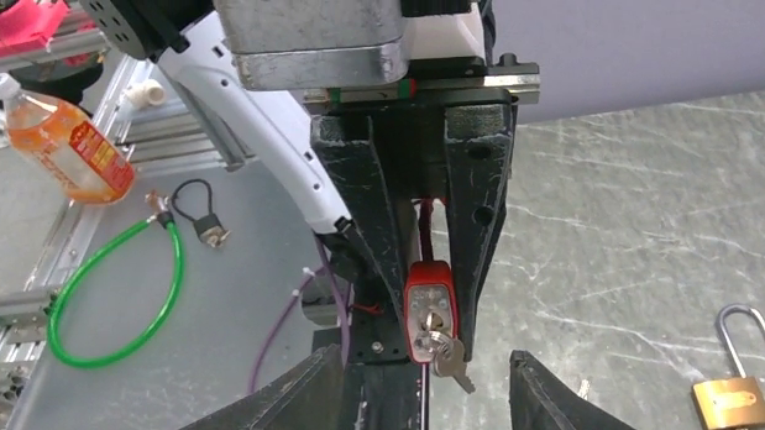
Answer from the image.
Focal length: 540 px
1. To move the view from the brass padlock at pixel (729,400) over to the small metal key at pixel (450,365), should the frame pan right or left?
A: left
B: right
A
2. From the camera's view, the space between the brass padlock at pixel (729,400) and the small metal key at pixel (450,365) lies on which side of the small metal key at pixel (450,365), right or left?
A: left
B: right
B
